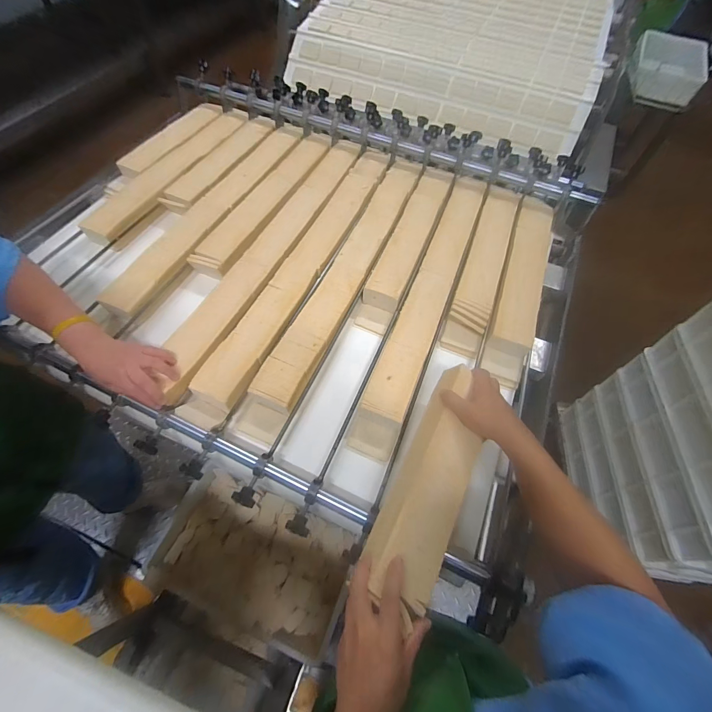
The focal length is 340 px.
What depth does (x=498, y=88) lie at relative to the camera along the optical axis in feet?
3.836

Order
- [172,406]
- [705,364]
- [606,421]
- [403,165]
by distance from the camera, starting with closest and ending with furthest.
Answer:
[172,406]
[403,165]
[705,364]
[606,421]

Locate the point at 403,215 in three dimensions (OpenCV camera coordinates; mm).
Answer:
(112, -332, 809)

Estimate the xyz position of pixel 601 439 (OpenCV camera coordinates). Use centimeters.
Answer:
(99.7, 33.8, 138.4)

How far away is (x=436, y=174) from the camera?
2.929 ft

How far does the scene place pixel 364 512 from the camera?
0.507 meters

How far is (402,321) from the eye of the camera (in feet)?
2.190

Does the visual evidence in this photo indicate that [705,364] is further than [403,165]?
Yes

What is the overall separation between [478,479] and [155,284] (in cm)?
74.4

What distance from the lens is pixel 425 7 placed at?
1420mm

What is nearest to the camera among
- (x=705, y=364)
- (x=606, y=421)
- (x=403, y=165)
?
(x=403, y=165)

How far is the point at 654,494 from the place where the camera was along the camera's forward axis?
1.104 metres

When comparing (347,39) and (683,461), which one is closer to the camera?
(683,461)

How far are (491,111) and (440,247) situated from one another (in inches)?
31.17

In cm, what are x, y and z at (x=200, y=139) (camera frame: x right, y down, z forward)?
(-43.3, -60.3, 95.2)

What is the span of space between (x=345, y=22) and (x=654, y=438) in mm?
1870

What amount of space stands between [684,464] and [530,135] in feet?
3.756

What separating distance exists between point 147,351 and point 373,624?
50.5cm

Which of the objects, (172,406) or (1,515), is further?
(1,515)

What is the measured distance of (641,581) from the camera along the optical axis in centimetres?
34.1

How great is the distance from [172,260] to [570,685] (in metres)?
0.856

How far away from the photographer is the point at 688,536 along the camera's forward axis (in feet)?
3.276

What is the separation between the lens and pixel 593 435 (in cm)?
143.8
